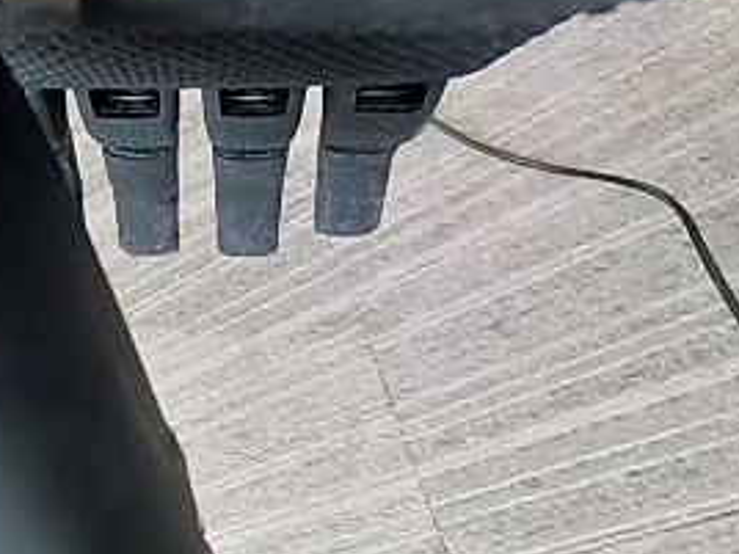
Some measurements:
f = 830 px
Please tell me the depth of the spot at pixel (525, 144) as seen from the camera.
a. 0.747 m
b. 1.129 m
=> a
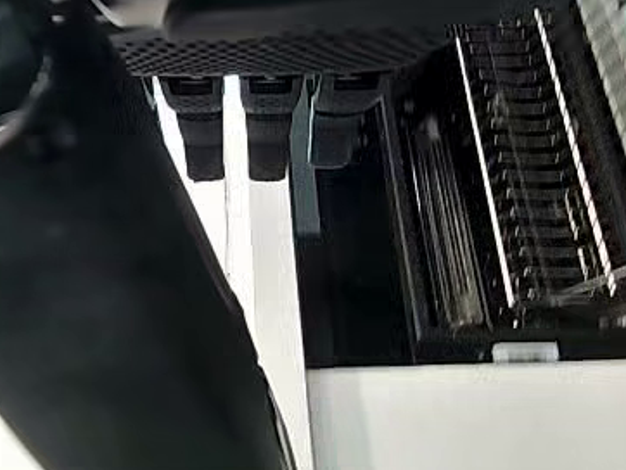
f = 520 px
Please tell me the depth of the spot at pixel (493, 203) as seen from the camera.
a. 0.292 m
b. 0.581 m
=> b
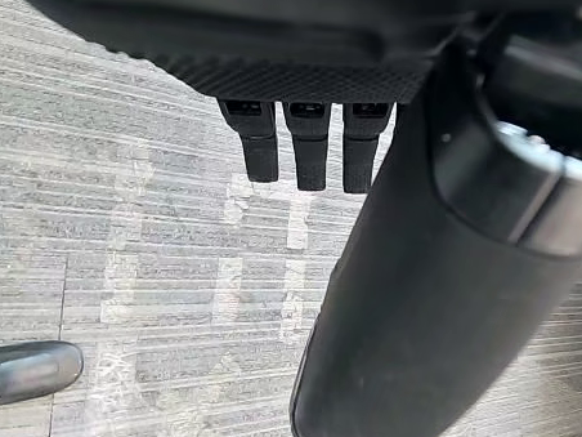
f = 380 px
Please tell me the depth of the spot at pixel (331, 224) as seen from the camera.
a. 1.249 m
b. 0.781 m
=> b
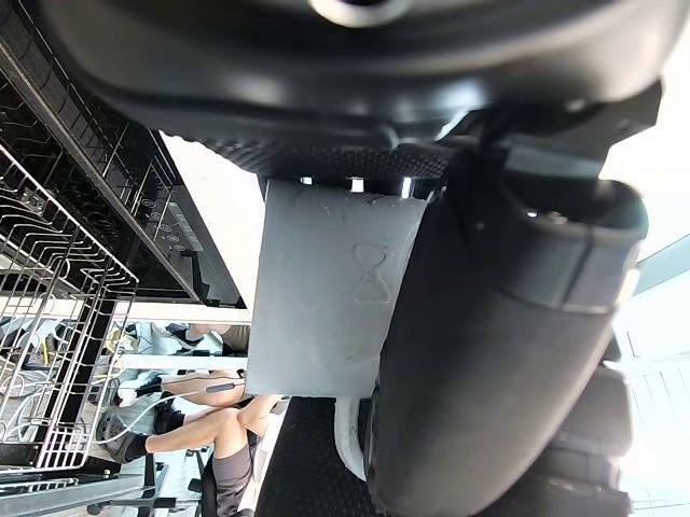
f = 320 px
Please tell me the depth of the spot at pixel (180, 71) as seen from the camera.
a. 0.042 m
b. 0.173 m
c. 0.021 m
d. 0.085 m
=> a
